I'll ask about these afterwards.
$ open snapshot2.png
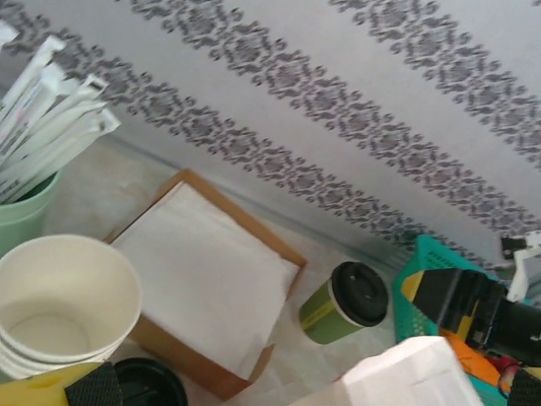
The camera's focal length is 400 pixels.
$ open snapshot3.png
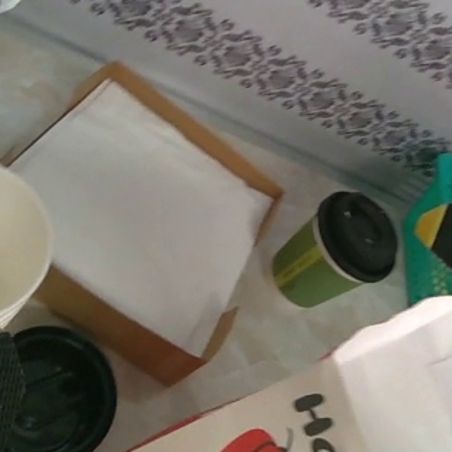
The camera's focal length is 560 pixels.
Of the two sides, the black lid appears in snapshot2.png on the right.
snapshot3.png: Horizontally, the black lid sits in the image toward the right.
